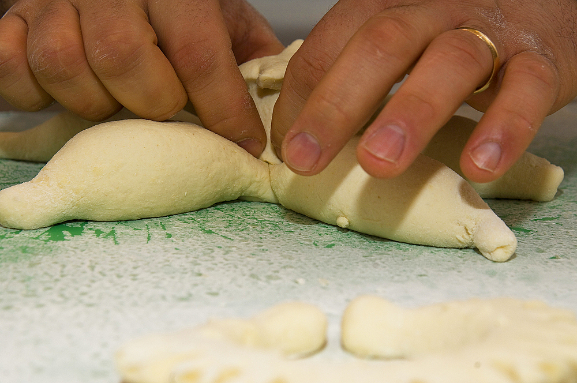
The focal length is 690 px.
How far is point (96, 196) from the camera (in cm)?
25.2
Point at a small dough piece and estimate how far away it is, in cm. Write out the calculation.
Location: (397, 204)
Endpoints: (270, 176), (513, 233)
Span in the image = √((513 - 270)² + (233 - 176)²) = 250 px
Real span ≈ 8.8 cm
Depth = focal length × real span / span in the image = 690 × 8.8 / 250 = 24.3 cm
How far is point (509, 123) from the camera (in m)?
0.223
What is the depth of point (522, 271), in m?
0.225
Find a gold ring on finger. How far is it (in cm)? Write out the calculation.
Location: (493, 53)
Endpoints: (479, 30), (490, 83)
Span in the image = √((490 - 479)² + (83 - 30)²) = 54 px
Real span ≈ 1.9 cm
Depth = focal length × real span / span in the image = 690 × 1.9 / 54 = 24.3 cm
